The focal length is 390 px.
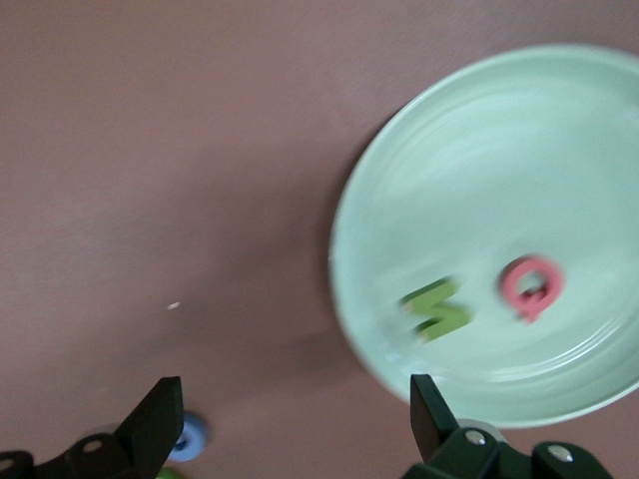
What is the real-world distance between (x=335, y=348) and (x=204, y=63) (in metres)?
0.18

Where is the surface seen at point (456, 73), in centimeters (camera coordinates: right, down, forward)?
(6.3, -7.8, 17.9)

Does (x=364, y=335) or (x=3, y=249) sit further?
(x=3, y=249)

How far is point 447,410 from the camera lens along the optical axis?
0.12 m

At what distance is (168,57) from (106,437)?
7.12 inches

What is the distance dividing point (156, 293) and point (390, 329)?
14.4 cm

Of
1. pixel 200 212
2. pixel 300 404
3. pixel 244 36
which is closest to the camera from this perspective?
pixel 244 36

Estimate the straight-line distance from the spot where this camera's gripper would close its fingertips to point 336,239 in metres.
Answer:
0.07

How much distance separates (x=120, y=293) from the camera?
238 mm

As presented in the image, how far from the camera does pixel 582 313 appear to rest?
22.4cm

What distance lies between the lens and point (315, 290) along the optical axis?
0.23m

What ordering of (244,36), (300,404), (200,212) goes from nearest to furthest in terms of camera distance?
(244,36) → (200,212) → (300,404)

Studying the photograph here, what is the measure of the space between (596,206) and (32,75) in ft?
1.03

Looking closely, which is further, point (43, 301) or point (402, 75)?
point (43, 301)

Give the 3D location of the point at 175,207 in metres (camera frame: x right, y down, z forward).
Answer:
(-0.085, -0.020, 0.223)

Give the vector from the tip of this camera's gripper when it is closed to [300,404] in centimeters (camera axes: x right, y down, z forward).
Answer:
(-0.3, 4.7, 8.8)

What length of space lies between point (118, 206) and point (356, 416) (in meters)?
0.20

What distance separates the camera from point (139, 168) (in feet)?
0.71

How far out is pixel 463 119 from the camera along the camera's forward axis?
19.9 cm

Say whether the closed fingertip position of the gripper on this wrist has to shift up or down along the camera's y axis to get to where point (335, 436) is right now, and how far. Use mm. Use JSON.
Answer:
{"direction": "down", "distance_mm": 71}

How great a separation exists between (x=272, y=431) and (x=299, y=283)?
0.11m

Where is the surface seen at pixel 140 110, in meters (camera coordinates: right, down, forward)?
(-0.099, -0.072, 0.210)

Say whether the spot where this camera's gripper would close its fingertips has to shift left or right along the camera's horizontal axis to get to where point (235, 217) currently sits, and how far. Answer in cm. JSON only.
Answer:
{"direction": "left", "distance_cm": 3.9}

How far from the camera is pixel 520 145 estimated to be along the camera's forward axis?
7.97 inches

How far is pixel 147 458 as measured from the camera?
11.8cm

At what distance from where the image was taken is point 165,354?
24.7 centimetres

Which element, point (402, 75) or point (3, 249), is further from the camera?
point (3, 249)
